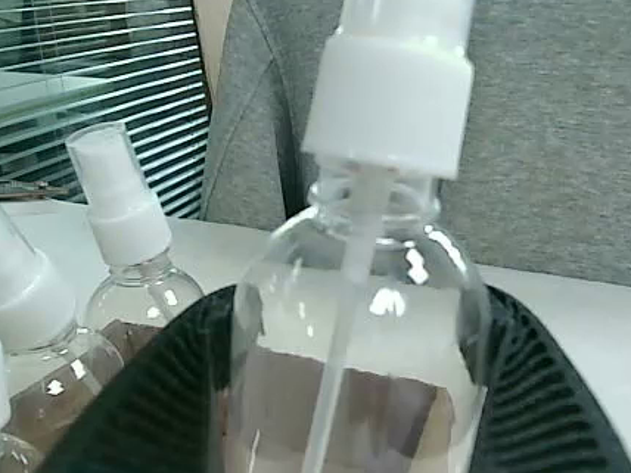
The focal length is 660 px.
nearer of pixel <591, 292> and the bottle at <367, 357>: bottle at <367, 357>
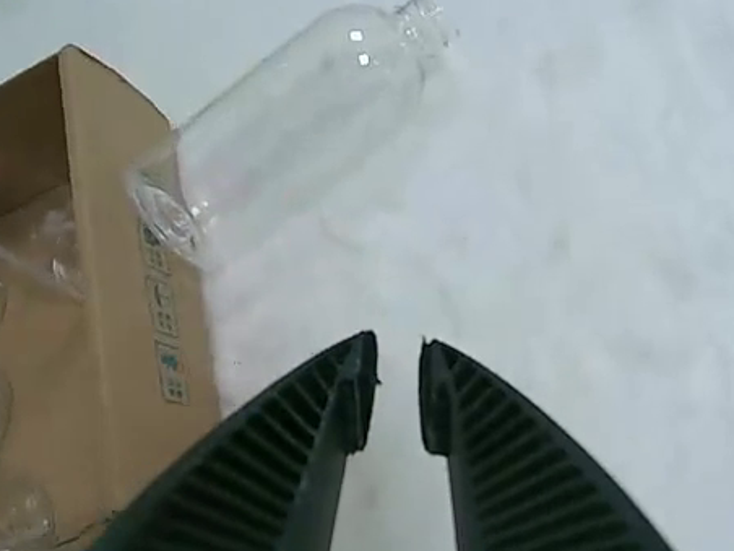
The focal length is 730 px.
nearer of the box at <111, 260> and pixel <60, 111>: box at <111, 260>
